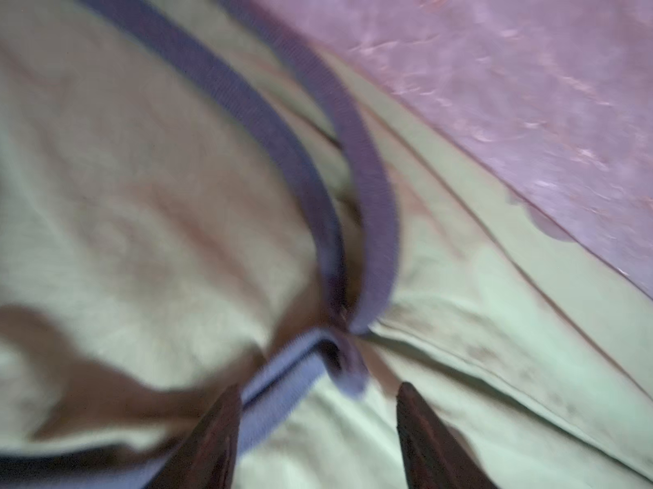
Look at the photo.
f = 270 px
Query: Verify: the point at <196, 212> has smaller depth from the camera than the point at <299, 467>. Answer yes or no.
Result: yes
Query: Verify: the point at <469, 212> has smaller depth from the camera than the point at <179, 127>. Answer yes or no.
Result: no
Query: Verify: the point at <632, 23> has smaller depth from the camera than the point at <111, 274>. Answer yes or no.
Result: no
Query: The point at <54, 189> is less than 3 inches from camera, true? Answer yes or no.
Result: no
Query: Can you estimate how far the point at <54, 189> is from the point at <632, 23>? Answer in inches.
Result: Around 14.9 inches.
